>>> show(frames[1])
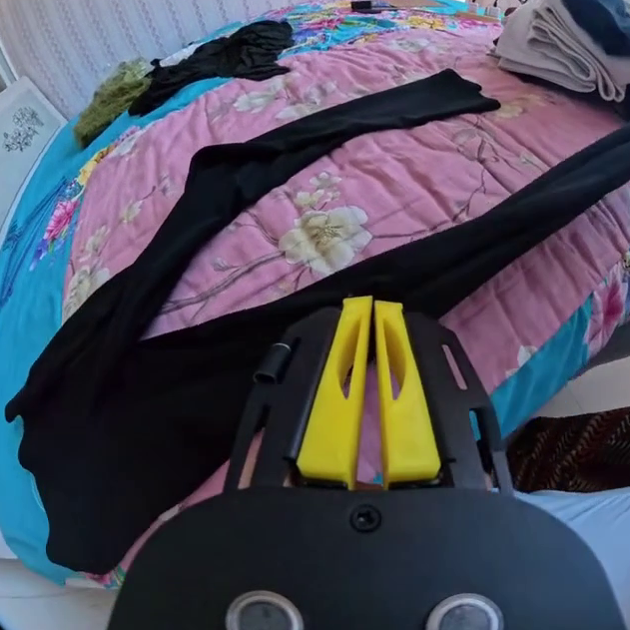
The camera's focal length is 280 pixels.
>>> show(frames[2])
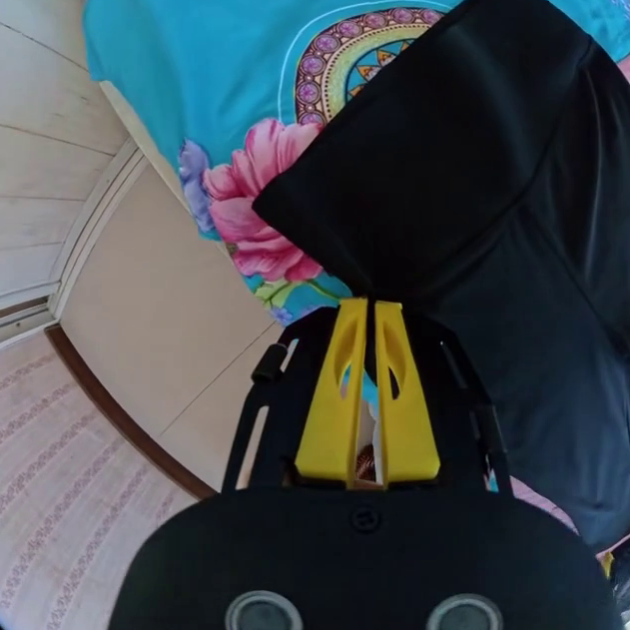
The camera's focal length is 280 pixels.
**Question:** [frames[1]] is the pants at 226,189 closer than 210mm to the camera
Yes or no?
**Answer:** no

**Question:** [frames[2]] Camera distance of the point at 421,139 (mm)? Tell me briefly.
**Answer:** Somewhere near 162mm.

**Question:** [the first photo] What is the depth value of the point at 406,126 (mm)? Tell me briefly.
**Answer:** Approximately 382mm.

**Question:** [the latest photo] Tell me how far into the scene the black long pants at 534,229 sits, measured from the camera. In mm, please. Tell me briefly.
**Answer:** Close to 160mm.

